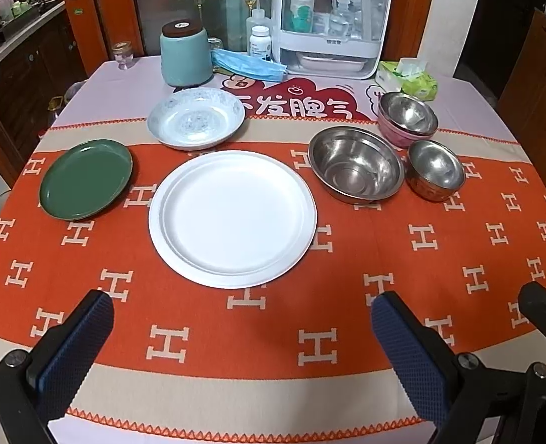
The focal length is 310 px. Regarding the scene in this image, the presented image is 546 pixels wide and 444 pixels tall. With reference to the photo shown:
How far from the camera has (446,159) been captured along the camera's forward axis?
0.464 meters

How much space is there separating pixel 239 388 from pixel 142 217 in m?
0.271

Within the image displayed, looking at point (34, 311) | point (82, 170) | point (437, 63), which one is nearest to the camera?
point (34, 311)

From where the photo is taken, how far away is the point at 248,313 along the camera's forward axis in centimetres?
35.5

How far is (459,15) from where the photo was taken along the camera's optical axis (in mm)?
608

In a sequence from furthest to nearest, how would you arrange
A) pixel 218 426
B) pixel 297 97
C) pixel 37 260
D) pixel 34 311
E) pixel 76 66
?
pixel 76 66 → pixel 297 97 → pixel 37 260 → pixel 34 311 → pixel 218 426

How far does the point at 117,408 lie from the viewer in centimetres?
27.1

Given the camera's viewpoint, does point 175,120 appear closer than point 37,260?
No

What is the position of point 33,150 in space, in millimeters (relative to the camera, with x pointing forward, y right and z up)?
(1213, -1239, 363)

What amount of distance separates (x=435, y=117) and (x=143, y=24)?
2.483 ft

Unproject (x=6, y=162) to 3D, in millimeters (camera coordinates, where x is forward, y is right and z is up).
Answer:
(976, -1186, 252)

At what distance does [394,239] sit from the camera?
0.428m

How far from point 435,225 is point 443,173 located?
9.1 centimetres

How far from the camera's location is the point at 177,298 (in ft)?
1.173

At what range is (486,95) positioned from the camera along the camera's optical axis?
224.3 cm

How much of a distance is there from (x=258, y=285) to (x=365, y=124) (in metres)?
0.390

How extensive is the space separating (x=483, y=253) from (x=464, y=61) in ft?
10.917

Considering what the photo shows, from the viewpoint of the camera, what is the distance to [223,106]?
554 millimetres

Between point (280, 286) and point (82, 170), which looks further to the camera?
point (82, 170)

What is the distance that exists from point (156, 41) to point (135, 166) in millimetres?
481

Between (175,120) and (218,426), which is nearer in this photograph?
(218,426)

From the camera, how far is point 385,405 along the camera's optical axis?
0.978 feet

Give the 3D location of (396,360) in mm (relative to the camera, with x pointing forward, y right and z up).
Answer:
(93, 44, -48)
